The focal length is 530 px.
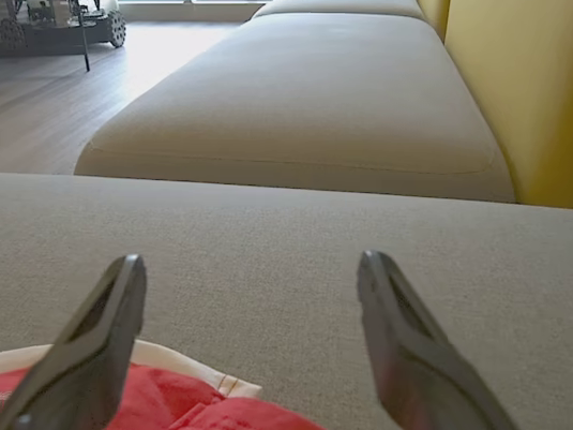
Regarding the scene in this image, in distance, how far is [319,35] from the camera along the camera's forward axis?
1260mm

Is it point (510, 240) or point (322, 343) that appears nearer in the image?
point (322, 343)

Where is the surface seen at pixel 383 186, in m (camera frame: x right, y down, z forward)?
(0.115, -0.034, 0.641)

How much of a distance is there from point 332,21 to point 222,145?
35.72 inches

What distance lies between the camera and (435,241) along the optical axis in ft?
1.24

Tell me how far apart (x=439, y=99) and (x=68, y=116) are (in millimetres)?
1525

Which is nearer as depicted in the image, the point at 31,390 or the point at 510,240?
the point at 31,390

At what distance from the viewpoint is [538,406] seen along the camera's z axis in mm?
247

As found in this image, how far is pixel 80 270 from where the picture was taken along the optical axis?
33.3cm

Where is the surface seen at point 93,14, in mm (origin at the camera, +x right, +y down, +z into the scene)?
(-1101, -1145, 2951)

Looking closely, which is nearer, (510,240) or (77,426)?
(77,426)

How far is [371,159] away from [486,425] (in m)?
0.59

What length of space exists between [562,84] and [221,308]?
482 mm

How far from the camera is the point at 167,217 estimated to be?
40.7 centimetres

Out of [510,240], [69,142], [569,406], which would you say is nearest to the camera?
[569,406]

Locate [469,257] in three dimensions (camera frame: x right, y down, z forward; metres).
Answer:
(0.120, 0.028, 0.358)

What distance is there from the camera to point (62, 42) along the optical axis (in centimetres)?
287.2

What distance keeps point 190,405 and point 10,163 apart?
1.53m

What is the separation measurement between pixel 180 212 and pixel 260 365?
7.28 inches

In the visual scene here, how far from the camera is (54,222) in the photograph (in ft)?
1.31

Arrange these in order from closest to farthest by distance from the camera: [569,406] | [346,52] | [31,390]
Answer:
[31,390], [569,406], [346,52]

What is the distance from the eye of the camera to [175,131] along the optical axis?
0.69 metres

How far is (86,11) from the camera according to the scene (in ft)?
9.77
